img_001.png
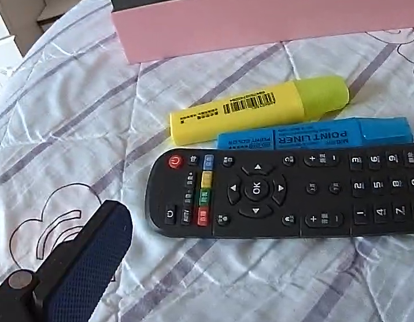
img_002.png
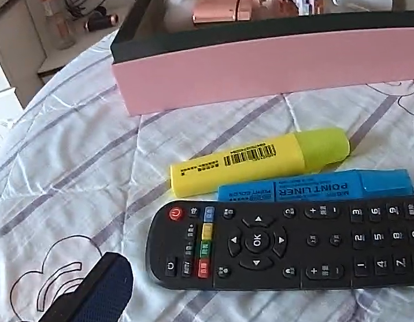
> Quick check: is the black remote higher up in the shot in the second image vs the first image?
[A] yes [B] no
[B]
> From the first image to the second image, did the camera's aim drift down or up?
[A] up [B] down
[A]
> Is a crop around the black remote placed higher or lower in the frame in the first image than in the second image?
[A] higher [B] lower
[A]
